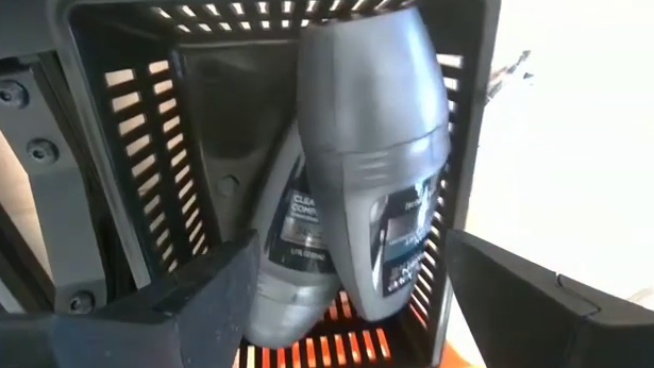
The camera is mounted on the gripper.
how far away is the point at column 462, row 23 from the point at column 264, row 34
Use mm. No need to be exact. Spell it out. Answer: Seventy millimetres.
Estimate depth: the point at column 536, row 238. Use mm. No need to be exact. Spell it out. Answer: Two hundred one millimetres.
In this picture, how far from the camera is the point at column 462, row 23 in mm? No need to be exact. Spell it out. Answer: One hundred one millimetres.
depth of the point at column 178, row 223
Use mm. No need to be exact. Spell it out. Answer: One hundred thirty-nine millimetres.
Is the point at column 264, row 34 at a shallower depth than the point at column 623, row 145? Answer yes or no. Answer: Yes.
